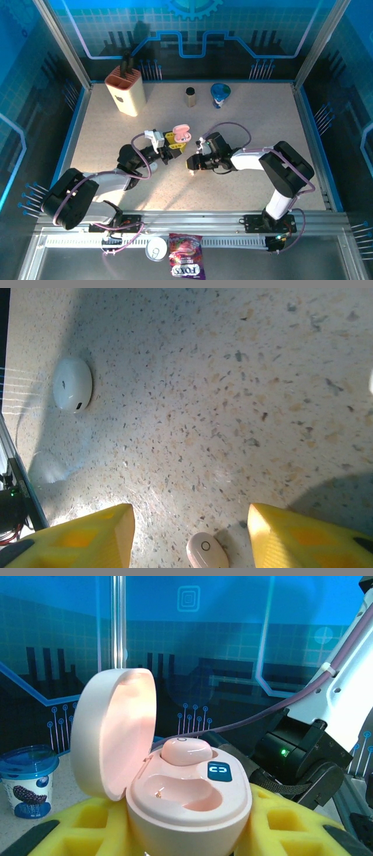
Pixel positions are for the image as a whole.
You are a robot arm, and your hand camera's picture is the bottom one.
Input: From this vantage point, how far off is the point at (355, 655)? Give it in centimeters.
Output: I'd say 21.8 cm.
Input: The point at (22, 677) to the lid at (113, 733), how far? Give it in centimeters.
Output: The distance is about 61.9 cm.
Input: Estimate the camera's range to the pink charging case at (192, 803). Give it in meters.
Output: The depth is 0.069 m.
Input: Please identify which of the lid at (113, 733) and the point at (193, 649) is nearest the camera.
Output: The lid at (113, 733), by the look of it.
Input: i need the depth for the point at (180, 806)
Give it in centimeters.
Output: 6.0 cm or so.
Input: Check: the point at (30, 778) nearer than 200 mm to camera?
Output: no
